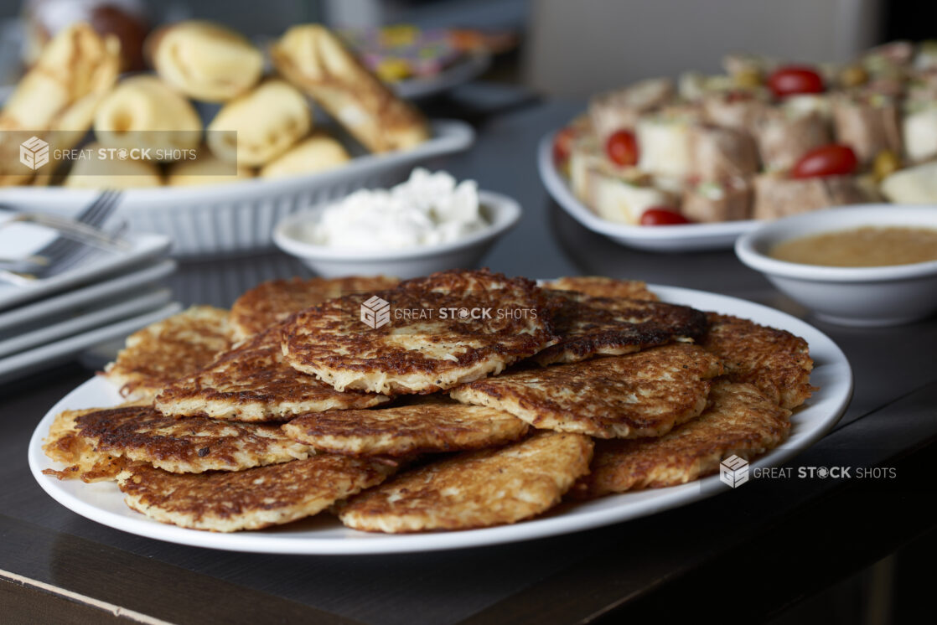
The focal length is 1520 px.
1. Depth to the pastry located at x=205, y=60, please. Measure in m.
0.860 meters, roughly.
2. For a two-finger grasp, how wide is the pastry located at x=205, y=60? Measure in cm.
It's about 4.4 centimeters across.
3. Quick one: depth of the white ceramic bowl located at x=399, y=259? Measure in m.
0.781 meters, roughly.
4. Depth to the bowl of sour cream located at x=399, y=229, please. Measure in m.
Approximately 0.789 meters.
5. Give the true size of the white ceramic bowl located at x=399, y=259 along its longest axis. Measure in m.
It's about 0.127 meters long.
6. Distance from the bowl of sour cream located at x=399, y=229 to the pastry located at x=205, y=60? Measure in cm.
Estimated: 16.7 centimeters.
